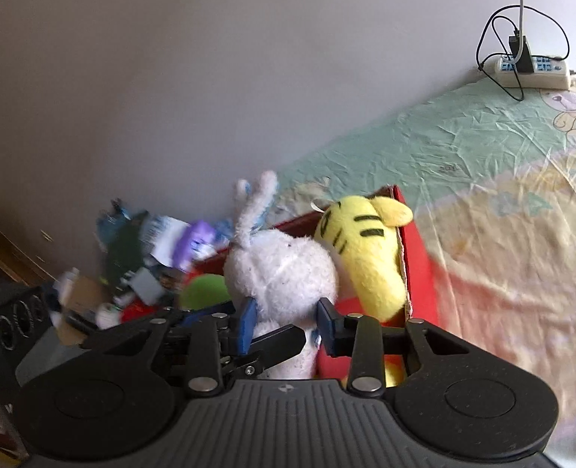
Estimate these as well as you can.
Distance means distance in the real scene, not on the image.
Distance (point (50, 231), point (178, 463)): 1577 millimeters
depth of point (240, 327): 99 millimeters
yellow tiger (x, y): (366, 254)
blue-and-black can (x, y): no blue-and-black can in view
